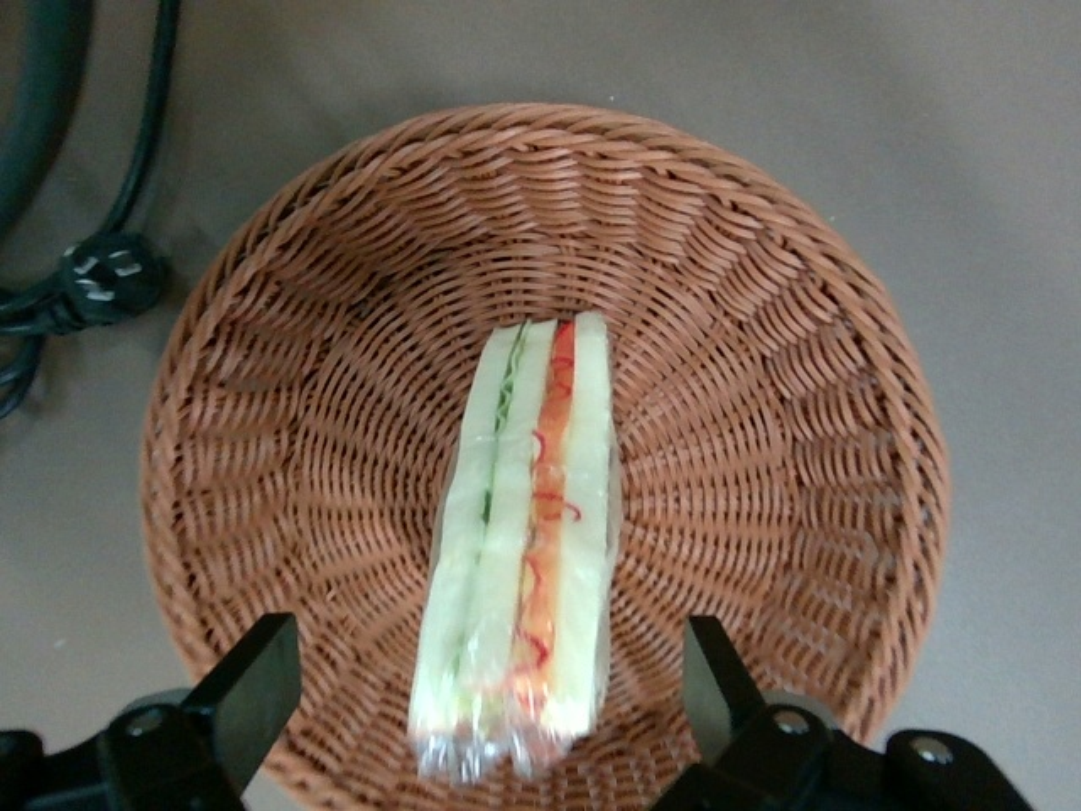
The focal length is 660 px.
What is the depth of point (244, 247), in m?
0.235
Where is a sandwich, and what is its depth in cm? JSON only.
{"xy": [522, 541], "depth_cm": 19.0}
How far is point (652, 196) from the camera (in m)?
0.231
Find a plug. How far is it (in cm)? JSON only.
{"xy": [92, 279], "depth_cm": 26.6}
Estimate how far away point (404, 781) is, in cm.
27.1
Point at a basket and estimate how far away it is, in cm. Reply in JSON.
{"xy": [338, 255], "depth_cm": 25.1}
